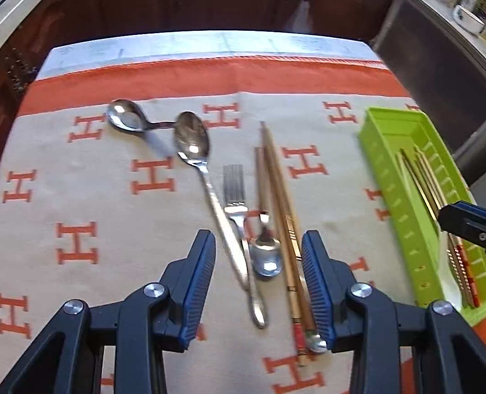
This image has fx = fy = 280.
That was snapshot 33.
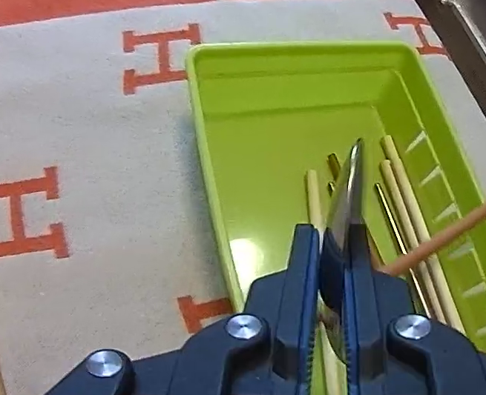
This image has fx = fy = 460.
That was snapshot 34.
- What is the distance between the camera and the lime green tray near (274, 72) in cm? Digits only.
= 21.2
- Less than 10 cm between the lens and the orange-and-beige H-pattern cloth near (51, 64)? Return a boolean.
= false
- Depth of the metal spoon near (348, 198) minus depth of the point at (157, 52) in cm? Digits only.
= -12.8
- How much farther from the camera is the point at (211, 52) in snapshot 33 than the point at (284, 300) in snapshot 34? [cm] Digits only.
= 31.9
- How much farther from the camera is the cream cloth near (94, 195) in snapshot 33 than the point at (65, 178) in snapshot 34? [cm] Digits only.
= 6.1
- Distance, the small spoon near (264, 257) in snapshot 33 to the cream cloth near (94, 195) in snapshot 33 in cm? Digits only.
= 18.6
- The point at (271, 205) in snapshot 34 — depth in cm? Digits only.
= 21.6
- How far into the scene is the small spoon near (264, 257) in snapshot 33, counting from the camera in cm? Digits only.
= 25.2
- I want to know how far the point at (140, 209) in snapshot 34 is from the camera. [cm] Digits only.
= 20.8
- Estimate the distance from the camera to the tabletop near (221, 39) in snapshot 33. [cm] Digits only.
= 43.6
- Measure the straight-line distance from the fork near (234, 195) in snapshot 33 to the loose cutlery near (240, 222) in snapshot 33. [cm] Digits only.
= 3.0
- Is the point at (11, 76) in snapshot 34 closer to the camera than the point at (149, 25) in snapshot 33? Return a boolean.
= true
